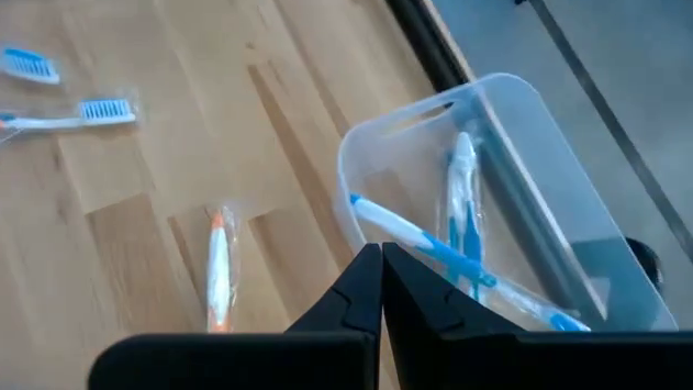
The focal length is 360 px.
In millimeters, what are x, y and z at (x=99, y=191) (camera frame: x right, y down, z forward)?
(-160, -2, 230)

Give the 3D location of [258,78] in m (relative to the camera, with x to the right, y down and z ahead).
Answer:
(-0.067, -0.090, 0.272)

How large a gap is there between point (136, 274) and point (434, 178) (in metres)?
0.22

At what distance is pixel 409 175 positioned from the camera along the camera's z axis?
275mm

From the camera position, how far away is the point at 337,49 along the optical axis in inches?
11.53

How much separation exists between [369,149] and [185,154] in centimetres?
13.3

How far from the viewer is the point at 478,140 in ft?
0.88

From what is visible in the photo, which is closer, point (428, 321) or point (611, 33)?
point (428, 321)

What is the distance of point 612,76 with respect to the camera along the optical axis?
1573 mm

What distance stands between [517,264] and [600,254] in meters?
0.05

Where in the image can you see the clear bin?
(565,226)

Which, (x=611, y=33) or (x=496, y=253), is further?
(x=611, y=33)

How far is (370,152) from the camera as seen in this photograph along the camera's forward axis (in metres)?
0.28

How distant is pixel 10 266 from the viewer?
21.0cm

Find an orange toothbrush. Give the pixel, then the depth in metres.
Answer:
[219, 270], 0.225 metres

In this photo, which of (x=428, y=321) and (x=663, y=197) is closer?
(x=428, y=321)

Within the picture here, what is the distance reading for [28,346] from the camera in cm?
20.2

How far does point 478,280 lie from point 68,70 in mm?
316

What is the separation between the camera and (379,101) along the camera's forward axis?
288mm
